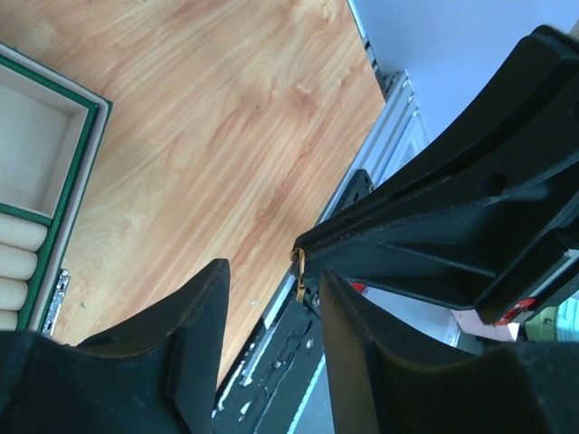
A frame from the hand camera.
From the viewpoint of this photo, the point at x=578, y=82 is 4.8 inches away.
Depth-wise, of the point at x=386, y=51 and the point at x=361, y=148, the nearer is the point at x=361, y=148.
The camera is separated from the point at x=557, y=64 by 5.0 inches.
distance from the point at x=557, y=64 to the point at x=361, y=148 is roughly 16.3 inches
